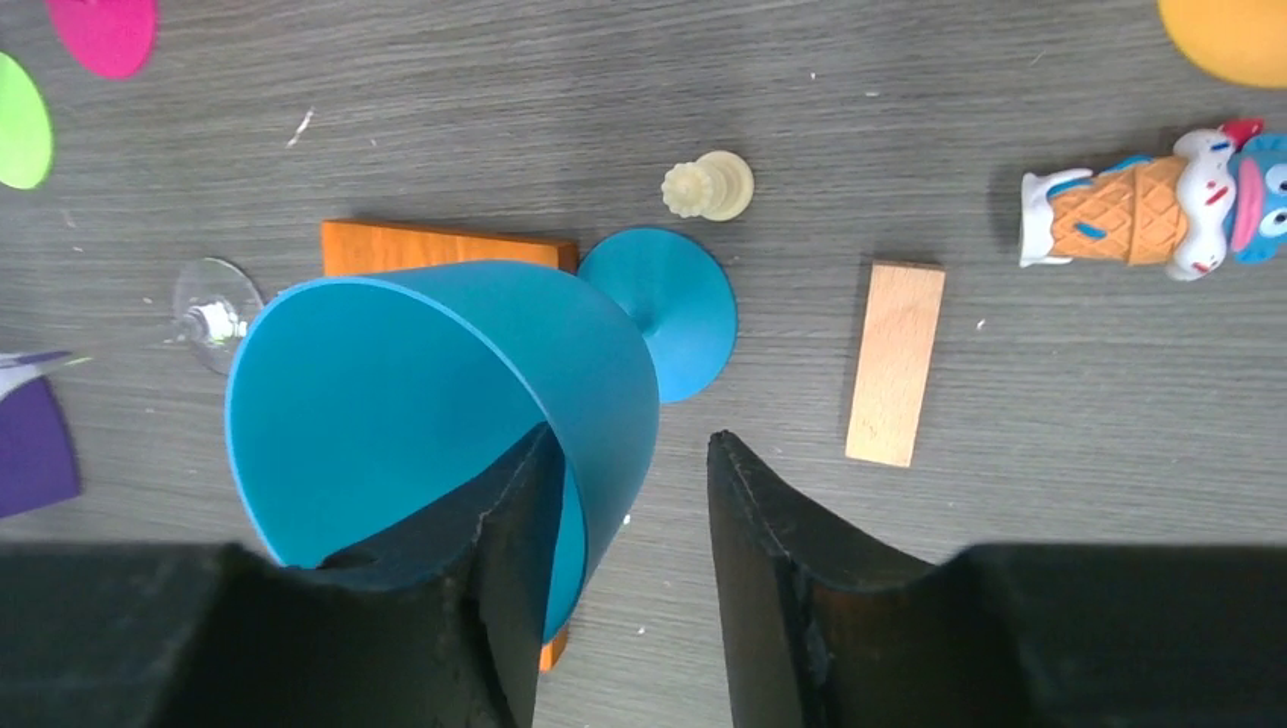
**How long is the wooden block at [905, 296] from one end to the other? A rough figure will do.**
about 7 centimetres

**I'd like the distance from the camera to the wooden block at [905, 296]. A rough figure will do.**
about 23 centimetres

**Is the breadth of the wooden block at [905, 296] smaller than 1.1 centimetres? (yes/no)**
no

